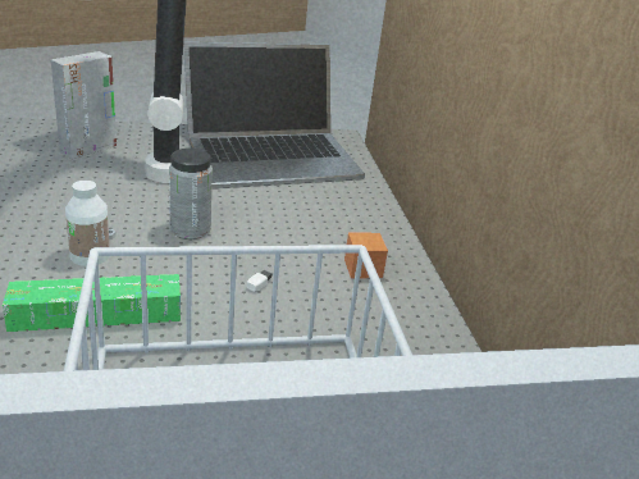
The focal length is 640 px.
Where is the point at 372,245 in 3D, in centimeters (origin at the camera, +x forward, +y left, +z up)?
(94.3, -7.7, -0.8)

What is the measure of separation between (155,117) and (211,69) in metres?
0.25

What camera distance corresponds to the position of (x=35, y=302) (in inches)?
30.32

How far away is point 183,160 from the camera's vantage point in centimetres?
93.1

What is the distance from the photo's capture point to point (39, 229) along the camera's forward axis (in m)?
0.98

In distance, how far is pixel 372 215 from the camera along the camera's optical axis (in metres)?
1.12

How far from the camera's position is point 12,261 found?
0.90 metres

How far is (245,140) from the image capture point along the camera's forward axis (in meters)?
1.31

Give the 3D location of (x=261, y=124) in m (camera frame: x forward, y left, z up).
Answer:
(1.335, 0.120, 0.239)

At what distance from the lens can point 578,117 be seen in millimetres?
668

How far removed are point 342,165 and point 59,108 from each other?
52.5cm

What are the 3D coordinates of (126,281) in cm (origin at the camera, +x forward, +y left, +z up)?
(82.3, 24.4, -5.2)

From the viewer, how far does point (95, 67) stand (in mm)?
1141

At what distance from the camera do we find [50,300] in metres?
0.78

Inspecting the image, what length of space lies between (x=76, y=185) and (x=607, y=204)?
0.66 metres

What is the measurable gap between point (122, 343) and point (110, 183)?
420mm

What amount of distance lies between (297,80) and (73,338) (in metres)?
0.89
